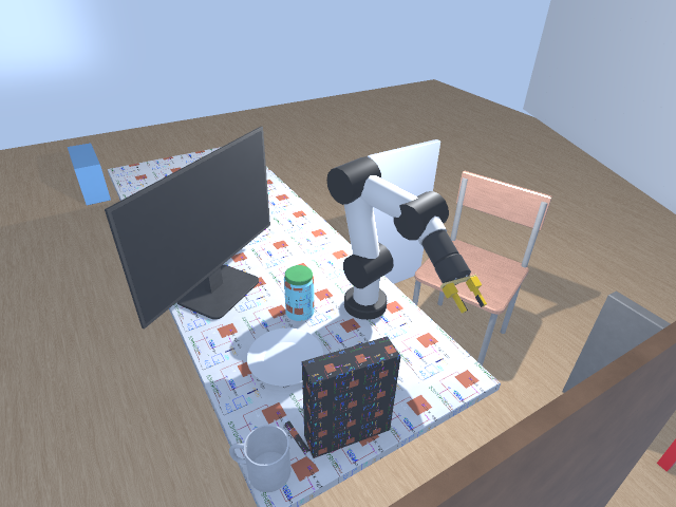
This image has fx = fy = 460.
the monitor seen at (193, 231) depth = 1.25 m.
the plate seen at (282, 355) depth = 1.23 m.
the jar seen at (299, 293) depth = 1.27 m.
